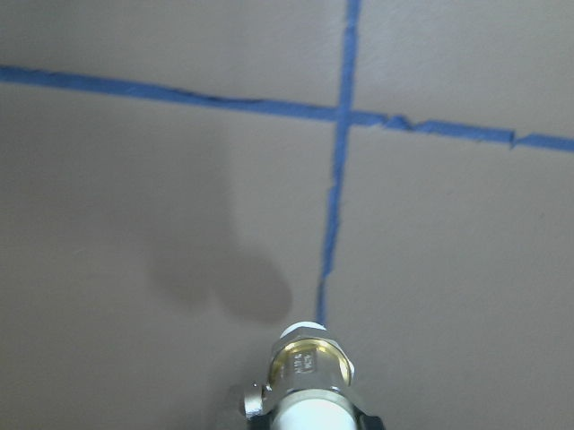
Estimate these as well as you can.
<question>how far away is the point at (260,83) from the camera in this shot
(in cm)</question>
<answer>It's about 26.8 cm away.</answer>
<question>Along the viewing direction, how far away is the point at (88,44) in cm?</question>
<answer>25.3 cm.</answer>
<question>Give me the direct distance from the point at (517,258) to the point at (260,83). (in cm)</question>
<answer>It comes to 21.7 cm.</answer>
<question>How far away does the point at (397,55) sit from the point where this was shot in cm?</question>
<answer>28.1 cm.</answer>
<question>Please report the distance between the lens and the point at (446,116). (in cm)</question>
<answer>It's about 28.7 cm away.</answer>
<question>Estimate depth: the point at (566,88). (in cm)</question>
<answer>Somewhere near 30.0 cm.</answer>
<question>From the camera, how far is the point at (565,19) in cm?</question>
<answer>I'd say 29.9 cm.</answer>
